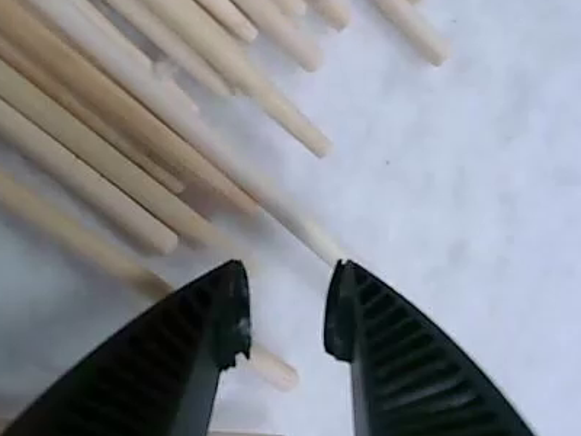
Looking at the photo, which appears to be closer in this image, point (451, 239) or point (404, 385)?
point (404, 385)

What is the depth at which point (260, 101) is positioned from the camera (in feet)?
0.48

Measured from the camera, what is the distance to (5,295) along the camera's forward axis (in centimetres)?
13.4

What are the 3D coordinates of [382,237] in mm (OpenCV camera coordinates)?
(23, 5, 164)

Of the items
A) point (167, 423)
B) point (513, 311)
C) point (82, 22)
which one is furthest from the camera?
point (513, 311)

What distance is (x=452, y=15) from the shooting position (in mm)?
170

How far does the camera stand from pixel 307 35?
155mm

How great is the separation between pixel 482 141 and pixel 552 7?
0.04 metres

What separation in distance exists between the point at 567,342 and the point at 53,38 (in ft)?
0.50

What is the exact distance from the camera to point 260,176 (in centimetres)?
14.7

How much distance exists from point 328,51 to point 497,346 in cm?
9.0

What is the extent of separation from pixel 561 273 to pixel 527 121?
1.72 inches

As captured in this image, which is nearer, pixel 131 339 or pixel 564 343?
pixel 131 339

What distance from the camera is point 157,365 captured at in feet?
0.34

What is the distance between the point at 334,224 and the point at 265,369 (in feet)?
0.13

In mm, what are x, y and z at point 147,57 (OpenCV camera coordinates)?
(-31, -35, 142)

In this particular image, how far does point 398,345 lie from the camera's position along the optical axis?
0.11 metres

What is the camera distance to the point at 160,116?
13.9cm

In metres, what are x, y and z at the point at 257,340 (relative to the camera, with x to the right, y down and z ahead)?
(-0.008, 0.029, 0.156)

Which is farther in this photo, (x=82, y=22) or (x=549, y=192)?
(x=549, y=192)

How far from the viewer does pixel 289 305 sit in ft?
0.52

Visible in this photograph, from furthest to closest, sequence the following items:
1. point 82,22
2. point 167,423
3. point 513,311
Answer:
point 513,311, point 82,22, point 167,423

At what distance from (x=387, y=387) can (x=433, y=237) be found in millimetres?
75
